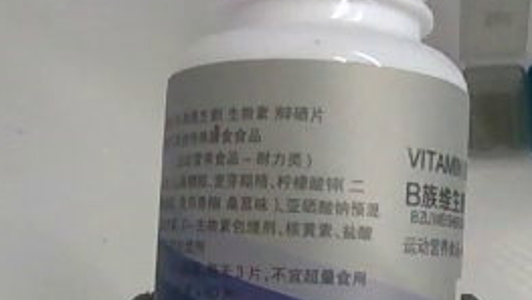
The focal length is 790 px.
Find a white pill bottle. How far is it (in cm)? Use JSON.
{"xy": [316, 122], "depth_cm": 11.0}
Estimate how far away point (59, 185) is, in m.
0.36
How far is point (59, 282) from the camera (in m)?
0.35
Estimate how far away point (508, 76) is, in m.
0.34
